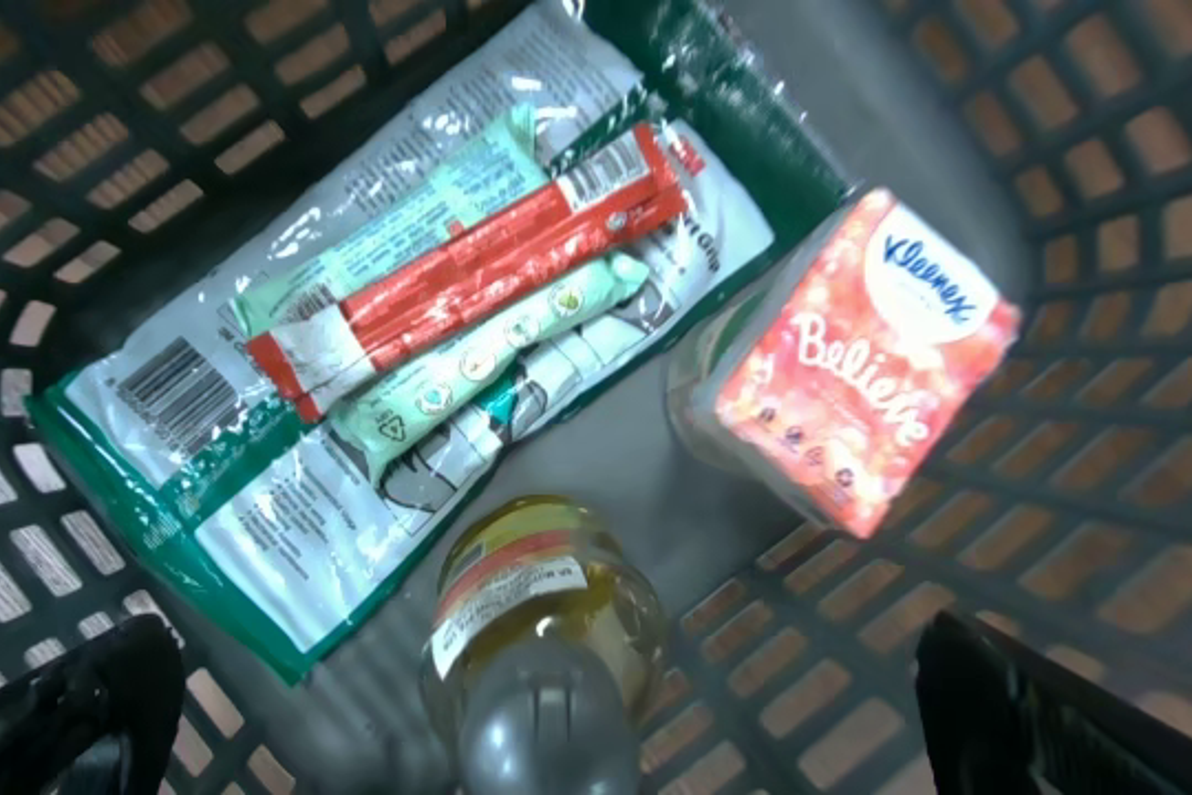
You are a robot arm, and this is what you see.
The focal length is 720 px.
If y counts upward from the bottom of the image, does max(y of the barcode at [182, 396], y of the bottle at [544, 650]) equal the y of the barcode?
Yes

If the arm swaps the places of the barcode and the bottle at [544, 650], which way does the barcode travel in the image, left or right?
Right

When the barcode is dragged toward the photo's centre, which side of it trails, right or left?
Left

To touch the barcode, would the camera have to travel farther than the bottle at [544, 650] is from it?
Yes

